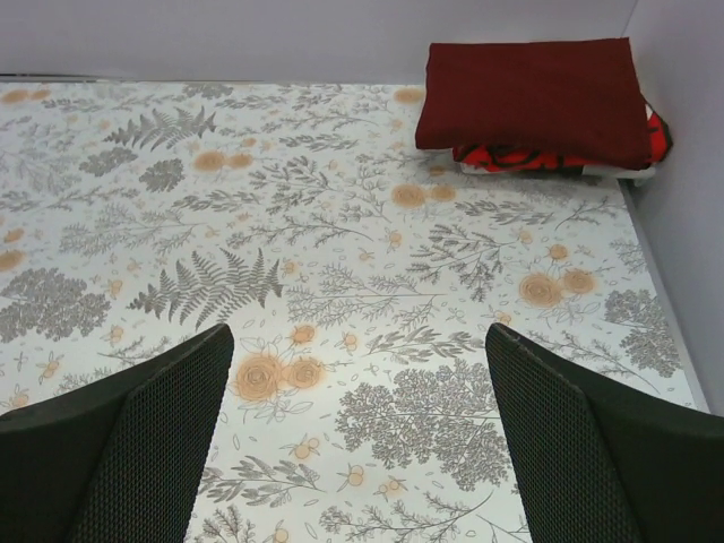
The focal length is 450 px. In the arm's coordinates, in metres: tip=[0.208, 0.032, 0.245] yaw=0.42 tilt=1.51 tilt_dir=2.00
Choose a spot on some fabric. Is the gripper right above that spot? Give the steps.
Fabric: pixel (479, 158)
Going straight down, the gripper lands at: (377, 485)
Error right in the picture ≈ 0.117 m
Error up in the picture ≈ 0.325 m
Picture right, in the arm's axes = (cos(yaw), sin(yaw)) = (cos(0.42), sin(0.42)) = (0.913, 0.408)
Picture up, in the arm's axes = (-sin(yaw), cos(yaw)) = (-0.408, 0.913)
Move = error right × picture right + error up × picture up = 0.117 × (0.913, 0.408) + 0.325 × (-0.408, 0.913) = (-0.026, 0.344) m
Target = tip + move = (0.208, 0.032) + (-0.026, 0.344) = (0.182, 0.376) m
Length of the move = √((-0.026)² + 0.344²) = 0.345 m
Lined up (within 0.02 m)? 0.345 ≥ 0.02, so no
